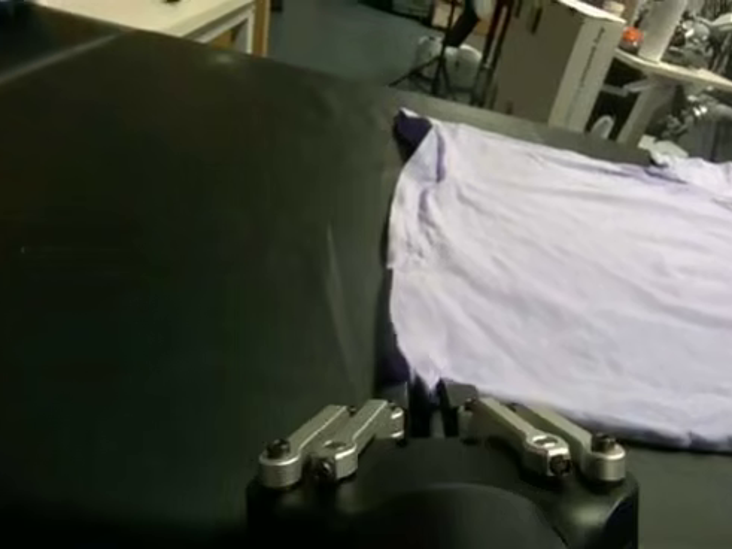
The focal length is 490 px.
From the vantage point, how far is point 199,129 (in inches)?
17.23

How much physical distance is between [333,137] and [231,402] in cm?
31.6

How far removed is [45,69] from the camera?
0.480 meters

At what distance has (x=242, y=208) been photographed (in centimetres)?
35.1

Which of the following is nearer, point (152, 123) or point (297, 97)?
point (152, 123)

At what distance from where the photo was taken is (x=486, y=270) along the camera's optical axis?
0.334 meters

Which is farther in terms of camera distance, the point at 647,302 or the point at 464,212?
the point at 464,212

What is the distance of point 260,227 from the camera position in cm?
33.6

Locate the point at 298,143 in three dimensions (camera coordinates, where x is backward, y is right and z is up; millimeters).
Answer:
(-451, -60, 118)

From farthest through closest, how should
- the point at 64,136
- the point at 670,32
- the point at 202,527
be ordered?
the point at 670,32 → the point at 64,136 → the point at 202,527

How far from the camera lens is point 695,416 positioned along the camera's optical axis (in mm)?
267

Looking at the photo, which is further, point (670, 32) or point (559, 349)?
point (670, 32)

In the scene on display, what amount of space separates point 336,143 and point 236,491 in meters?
0.343

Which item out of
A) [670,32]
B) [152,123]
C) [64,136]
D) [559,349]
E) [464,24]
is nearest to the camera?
[559,349]

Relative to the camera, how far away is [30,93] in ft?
1.424

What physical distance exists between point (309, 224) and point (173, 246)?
0.091m

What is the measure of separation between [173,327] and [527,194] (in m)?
0.331

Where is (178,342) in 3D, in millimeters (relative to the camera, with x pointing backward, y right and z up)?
(-245, -90, -33)

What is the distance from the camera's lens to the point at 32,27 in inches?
22.04

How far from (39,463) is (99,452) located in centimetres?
1.9

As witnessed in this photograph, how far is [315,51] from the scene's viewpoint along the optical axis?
376.3 centimetres

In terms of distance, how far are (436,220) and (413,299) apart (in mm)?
101

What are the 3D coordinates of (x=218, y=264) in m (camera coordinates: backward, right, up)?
(-0.297, -0.086, 0.006)
